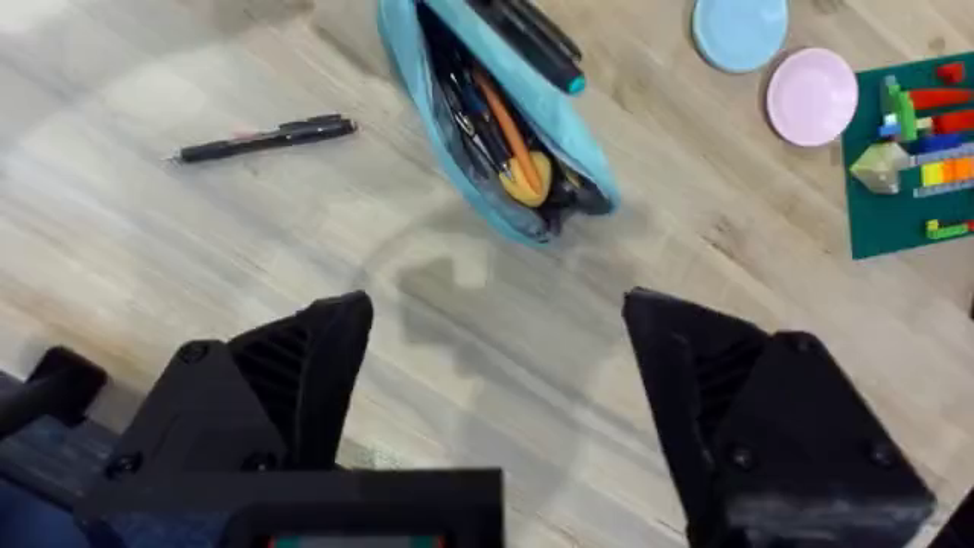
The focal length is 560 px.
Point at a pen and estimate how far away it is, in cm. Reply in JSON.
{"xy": [267, 140], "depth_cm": 42.3}
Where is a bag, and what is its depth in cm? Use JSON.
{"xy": [495, 130], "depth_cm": 41.3}
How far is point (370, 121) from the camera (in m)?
0.437
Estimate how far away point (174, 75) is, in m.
0.417
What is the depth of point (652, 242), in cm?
47.5
